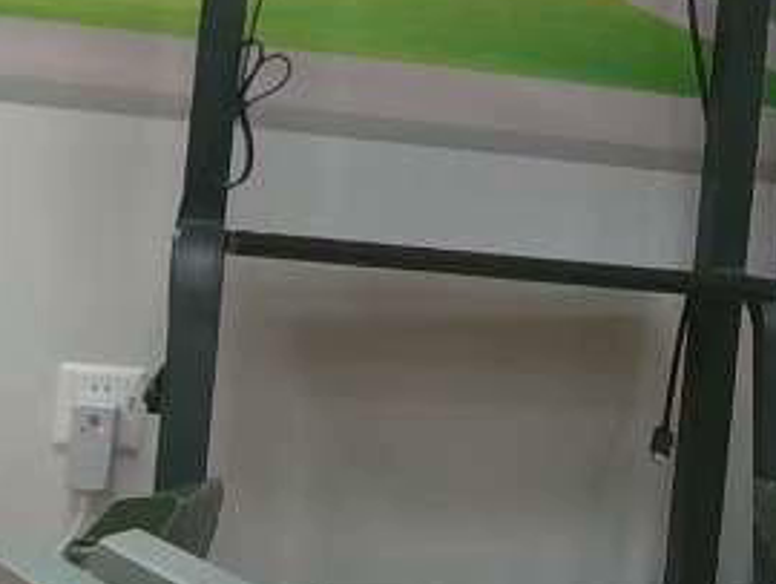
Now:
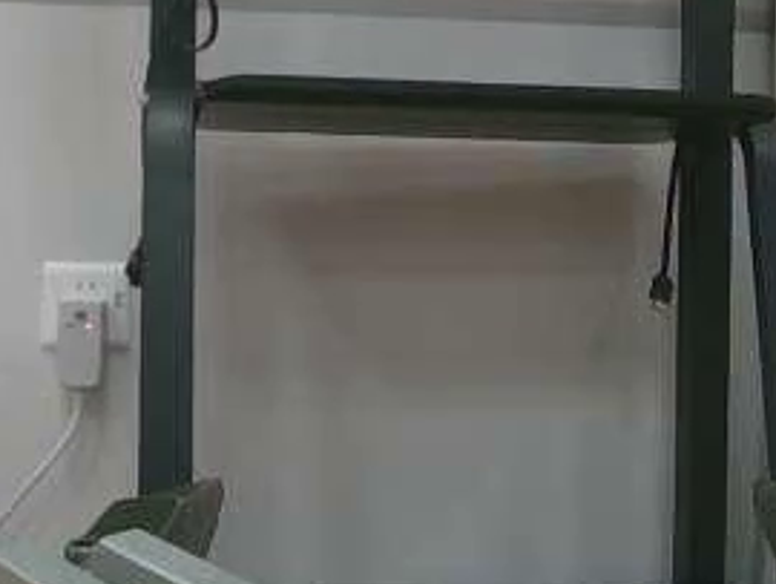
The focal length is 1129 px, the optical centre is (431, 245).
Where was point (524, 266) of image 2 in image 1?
[529, 395]
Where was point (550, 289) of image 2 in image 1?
[552, 419]
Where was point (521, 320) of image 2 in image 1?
[522, 448]
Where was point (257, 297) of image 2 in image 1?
[266, 409]
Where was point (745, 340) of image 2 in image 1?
[739, 490]
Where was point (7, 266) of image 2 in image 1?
[26, 363]
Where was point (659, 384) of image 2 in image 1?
[651, 518]
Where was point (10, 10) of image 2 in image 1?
[49, 114]
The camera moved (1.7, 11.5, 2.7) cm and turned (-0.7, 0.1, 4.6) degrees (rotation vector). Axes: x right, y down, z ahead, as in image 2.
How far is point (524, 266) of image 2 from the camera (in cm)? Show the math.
Match in image 1: (529, 395)
Lens distortion: small
With the camera's turn undone = (529, 395) rotated by (0.7, -0.1, -4.6) degrees = (538, 373)
Disparity in y = 373 - 266 = 107 px
Pixels from centre = 373 - 245 = 128 px
Depth = (focal length · move down - pixels from centre · move ahead) / disparity = (1129 · 11.5 - 128 · 2.7) / 107 = (12983.5 - 345.6) / 107 = 12637.9 / 107 = 118.1 cm
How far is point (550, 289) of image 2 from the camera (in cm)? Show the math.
Match in image 1: (552, 419)
Lens distortion: small
With the camera's turn undone = (552, 419) rotated by (0.7, -0.1, -4.6) degrees = (563, 395)
Disparity in y = 395 - 289 = 106 px
Pixels from centre = 395 - 245 = 150 px
Depth = (focal length · move down - pixels from centre · move ahead) / disparity = (1129 · 11.5 - 150 · 2.7) / 106 = (12983.5 - 405) / 106 = 12578.5 / 106 = 118.7 cm
